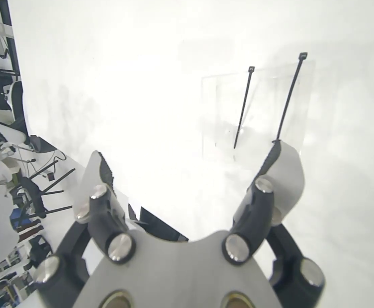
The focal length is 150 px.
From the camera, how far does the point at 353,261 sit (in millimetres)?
166

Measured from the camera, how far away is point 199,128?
0.711 feet

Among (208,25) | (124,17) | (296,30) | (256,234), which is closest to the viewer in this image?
(256,234)

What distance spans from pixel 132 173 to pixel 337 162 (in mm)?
328

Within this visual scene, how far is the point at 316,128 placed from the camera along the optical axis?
0.481 ft

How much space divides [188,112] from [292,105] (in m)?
0.130

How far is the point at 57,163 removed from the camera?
205.6 cm

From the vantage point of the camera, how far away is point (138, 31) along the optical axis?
21.5cm

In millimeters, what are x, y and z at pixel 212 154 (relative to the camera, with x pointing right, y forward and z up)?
(38, 218, 1)

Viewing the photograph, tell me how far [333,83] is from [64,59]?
0.479m

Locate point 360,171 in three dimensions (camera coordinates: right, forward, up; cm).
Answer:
(16.7, 14.0, -1.6)

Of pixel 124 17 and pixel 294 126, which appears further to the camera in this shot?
pixel 124 17

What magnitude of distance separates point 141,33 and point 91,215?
254 mm

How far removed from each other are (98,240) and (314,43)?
8.64 inches

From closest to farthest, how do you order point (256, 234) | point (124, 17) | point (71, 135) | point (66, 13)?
point (256, 234)
point (124, 17)
point (66, 13)
point (71, 135)

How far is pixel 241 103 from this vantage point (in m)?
0.175

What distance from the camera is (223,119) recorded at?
0.637 ft

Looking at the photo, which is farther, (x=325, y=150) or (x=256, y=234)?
(x=325, y=150)

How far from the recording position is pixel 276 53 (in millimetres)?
143

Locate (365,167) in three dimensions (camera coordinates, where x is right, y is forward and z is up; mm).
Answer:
(169, 137, -12)

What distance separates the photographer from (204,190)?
243mm

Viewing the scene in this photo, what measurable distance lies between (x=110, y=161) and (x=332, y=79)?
40.7 centimetres
